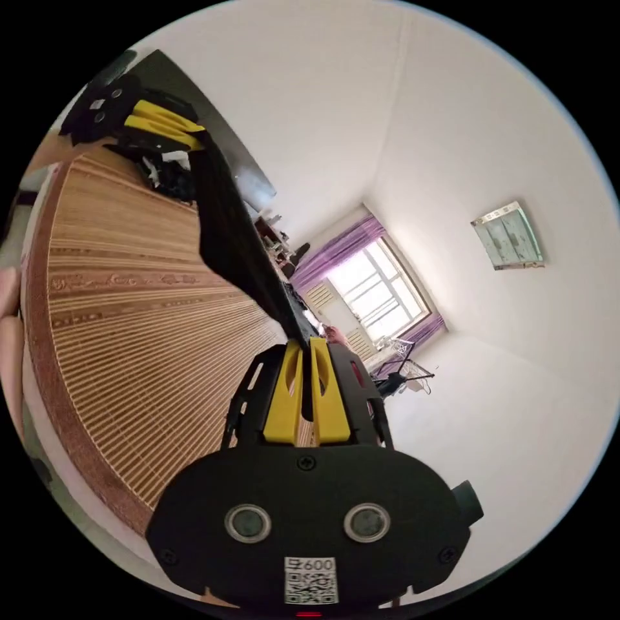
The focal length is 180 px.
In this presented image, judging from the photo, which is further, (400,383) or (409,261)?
(409,261)

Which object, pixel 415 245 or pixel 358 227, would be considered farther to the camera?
pixel 358 227

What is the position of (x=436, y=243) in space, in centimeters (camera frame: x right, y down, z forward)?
(253.9, -141.0, 283.0)

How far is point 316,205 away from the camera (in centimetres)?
318.8

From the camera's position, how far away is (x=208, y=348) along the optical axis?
1.661 feet

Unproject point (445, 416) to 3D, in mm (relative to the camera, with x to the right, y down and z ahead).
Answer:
(2258, 1636, 2161)

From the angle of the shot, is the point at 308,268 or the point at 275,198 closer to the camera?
the point at 275,198

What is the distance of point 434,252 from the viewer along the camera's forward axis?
10.081 feet

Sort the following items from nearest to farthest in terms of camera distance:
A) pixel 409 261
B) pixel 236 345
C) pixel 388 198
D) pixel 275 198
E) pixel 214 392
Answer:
pixel 214 392, pixel 236 345, pixel 275 198, pixel 388 198, pixel 409 261

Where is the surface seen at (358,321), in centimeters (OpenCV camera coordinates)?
(143.8, 14.7, 484.0)

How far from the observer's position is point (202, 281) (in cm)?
67.0

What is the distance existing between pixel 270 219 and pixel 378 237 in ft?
10.31

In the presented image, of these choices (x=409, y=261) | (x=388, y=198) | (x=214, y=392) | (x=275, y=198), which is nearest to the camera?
(x=214, y=392)

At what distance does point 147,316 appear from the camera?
1.186ft

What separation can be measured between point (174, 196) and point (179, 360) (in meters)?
1.01

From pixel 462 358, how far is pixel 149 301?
461.0cm

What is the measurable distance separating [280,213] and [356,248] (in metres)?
2.51

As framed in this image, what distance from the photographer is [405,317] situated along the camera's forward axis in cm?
484.8

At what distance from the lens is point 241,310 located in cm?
81.2

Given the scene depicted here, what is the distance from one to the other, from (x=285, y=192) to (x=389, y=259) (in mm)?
3518

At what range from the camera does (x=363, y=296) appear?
4.99m

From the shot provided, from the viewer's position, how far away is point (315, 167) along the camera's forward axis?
2.07 meters

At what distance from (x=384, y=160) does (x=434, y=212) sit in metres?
1.32
